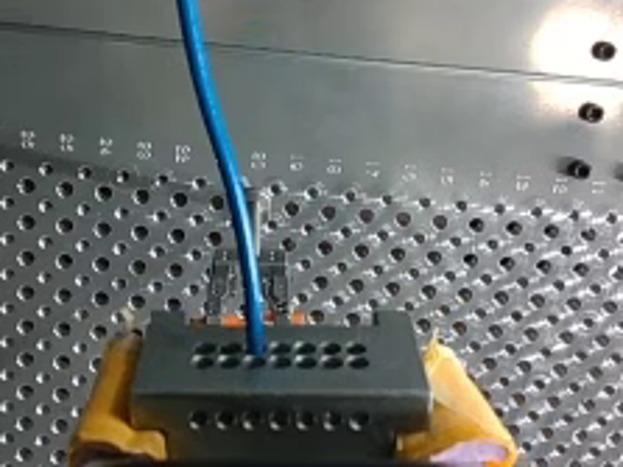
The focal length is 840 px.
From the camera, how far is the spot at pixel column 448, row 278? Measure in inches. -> ~18.4 in
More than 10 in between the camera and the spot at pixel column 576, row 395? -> Yep
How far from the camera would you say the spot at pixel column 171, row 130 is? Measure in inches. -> ~17.0 in
